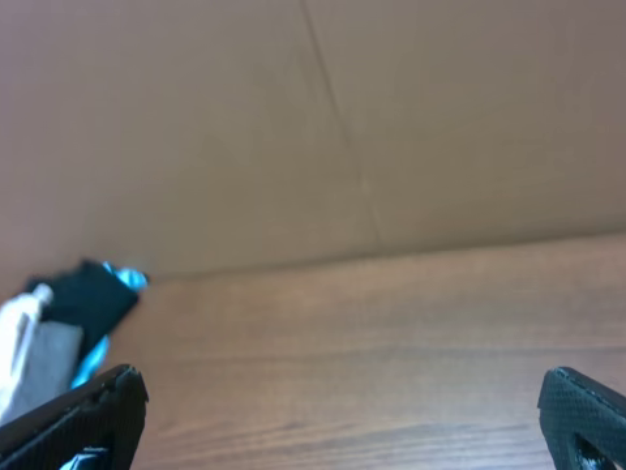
[INFO] larger camera distance point (166, 200) or point (583, 157): point (166, 200)
[INFO] closer: point (46, 38) or point (200, 362): point (46, 38)
[INFO] depth order point (287, 235) vs point (484, 447) - farther: point (287, 235)
[INFO] point (148, 347) distance from viewpoint: 69.9 cm
